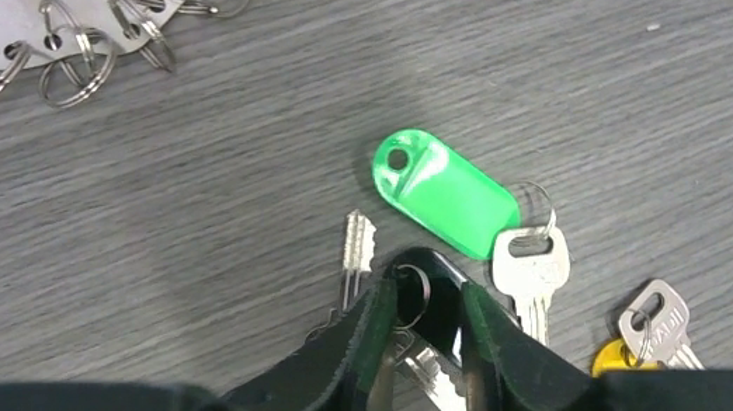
<question>Starting a slow downward pan at the top of the picture, which would a viewer see before the other: the black-tagged key at (436, 293) or the green-tagged key at (441, 191)?</question>
<answer>the green-tagged key</answer>
<question>Reading the picture as a north-up map, is the black-tagged key at (436, 293) further south than the green-tagged key at (441, 191)?</question>
<answer>yes</answer>
